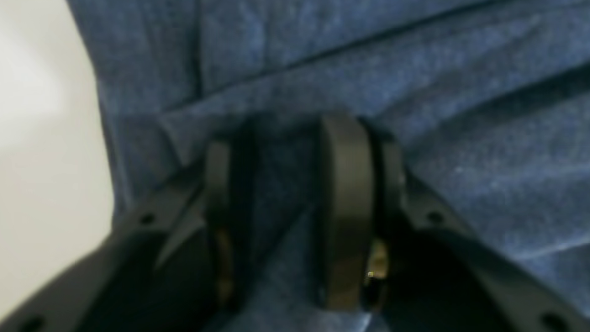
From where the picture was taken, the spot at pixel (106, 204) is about 129 millimeters away.
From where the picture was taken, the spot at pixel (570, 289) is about 120 millimeters away.
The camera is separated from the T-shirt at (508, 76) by 108 millimeters.
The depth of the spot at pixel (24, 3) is 121 millimeters.
